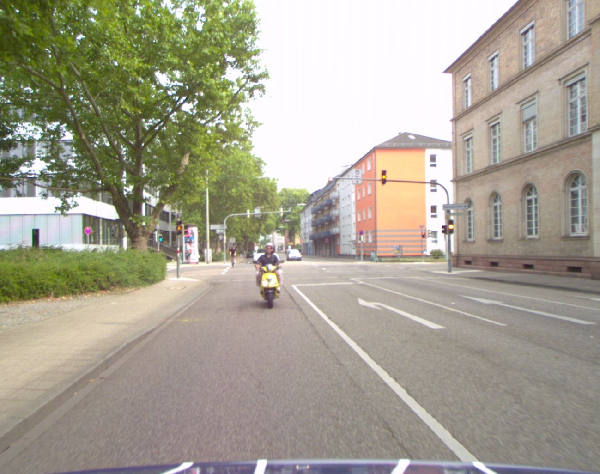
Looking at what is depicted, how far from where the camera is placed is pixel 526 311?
34.0ft

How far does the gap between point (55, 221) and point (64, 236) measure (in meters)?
1.72

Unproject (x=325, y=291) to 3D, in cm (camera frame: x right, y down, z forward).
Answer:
(89, 205, 1584)

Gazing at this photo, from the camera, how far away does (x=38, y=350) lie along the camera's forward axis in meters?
6.34

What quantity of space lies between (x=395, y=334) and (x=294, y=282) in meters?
12.1

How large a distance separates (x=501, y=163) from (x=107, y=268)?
2138cm

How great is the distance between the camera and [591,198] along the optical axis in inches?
718

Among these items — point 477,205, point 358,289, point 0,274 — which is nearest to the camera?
point 0,274

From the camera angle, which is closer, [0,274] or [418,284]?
[0,274]

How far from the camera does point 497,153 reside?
84.5 ft

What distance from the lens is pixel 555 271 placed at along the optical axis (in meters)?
20.1

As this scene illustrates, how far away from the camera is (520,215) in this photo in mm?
22787

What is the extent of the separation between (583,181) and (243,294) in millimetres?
15047

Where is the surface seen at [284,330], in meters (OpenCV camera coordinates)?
(-0.35, 1.90, 8.50)

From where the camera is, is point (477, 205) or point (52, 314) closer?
point (52, 314)

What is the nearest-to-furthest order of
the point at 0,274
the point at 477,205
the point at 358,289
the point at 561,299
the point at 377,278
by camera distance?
1. the point at 0,274
2. the point at 561,299
3. the point at 358,289
4. the point at 377,278
5. the point at 477,205

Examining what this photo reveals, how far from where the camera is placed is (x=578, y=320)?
912 centimetres

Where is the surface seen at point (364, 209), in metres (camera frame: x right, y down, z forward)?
(7.54, -3.20, 51.95)

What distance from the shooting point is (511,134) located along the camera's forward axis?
77.7 ft

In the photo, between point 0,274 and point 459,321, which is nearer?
point 459,321

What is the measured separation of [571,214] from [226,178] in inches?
1461

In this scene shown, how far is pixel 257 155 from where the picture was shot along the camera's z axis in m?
56.3

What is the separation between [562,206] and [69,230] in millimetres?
40508
